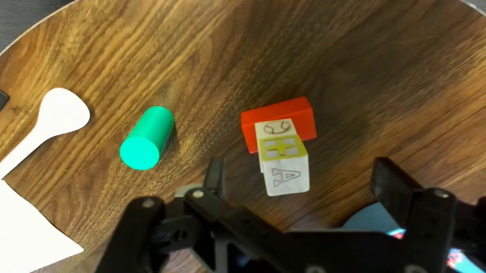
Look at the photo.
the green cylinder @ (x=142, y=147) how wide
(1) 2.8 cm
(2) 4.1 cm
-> (1) 2.8 cm
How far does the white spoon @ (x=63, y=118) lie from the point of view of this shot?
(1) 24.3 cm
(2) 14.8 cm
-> (1) 24.3 cm
